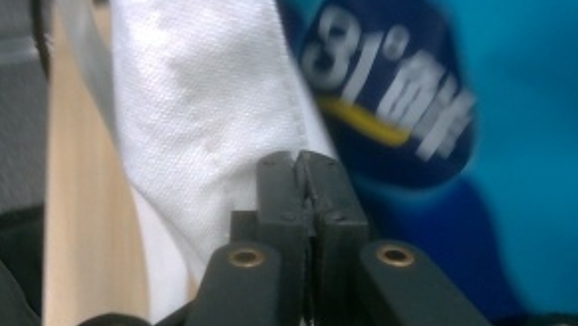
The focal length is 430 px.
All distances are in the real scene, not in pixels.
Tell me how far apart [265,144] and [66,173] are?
0.28 metres

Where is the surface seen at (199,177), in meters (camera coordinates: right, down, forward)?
(-0.026, 0.004, 0.126)

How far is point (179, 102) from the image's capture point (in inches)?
4.60

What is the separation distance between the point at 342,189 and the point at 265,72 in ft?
0.16

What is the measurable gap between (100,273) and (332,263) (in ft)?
0.92

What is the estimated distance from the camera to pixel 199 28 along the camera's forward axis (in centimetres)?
11.2

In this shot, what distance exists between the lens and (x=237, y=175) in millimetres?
126

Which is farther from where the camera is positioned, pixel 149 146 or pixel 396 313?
pixel 149 146

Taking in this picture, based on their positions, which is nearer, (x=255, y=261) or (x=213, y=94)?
(x=255, y=261)

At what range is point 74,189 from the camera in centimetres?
33.9

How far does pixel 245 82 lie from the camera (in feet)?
0.40

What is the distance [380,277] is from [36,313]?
0.44 m

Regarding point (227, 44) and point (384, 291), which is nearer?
point (384, 291)

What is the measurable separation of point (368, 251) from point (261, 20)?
0.07 meters

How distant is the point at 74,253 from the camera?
1.039ft

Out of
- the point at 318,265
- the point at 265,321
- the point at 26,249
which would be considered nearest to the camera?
the point at 265,321

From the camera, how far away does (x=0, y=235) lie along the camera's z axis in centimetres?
45.0

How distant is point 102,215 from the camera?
331 millimetres

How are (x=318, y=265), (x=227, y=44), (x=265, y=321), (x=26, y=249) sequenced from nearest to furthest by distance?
1. (x=265, y=321)
2. (x=318, y=265)
3. (x=227, y=44)
4. (x=26, y=249)

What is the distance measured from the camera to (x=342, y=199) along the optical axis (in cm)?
8.5

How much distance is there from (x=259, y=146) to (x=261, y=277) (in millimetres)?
62

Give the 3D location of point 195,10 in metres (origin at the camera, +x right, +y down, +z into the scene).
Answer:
(-0.025, -0.040, 0.111)

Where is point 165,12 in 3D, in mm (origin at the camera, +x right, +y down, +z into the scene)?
(-32, -40, 111)
